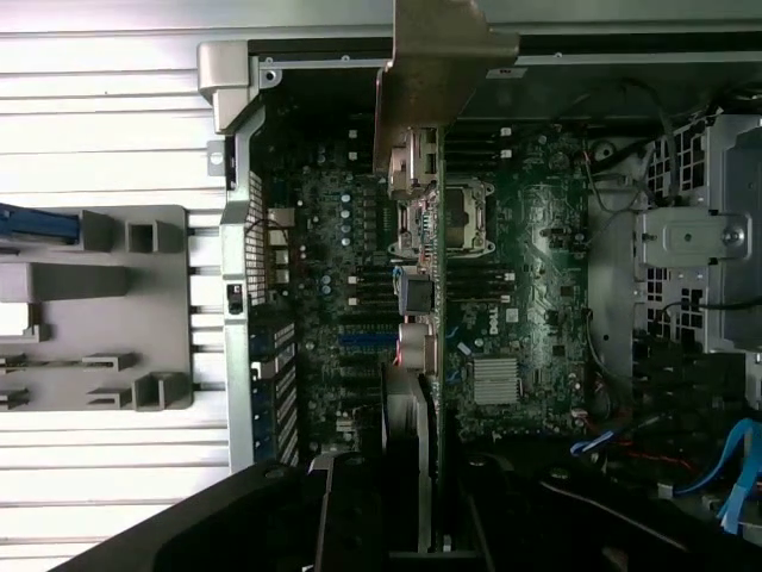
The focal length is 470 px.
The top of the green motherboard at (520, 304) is 0.02 m above the work surface.
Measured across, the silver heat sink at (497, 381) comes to 0.04 m.
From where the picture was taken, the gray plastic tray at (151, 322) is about 0.48 m away.
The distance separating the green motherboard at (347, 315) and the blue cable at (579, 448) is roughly 0.23 m.
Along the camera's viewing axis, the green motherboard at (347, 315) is 0.46 m out.
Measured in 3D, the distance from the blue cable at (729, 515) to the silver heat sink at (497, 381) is 0.20 m.
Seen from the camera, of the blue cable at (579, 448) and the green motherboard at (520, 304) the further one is the green motherboard.
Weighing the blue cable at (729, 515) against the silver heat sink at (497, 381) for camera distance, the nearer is the blue cable.
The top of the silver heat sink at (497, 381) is 0.02 m above the work surface.
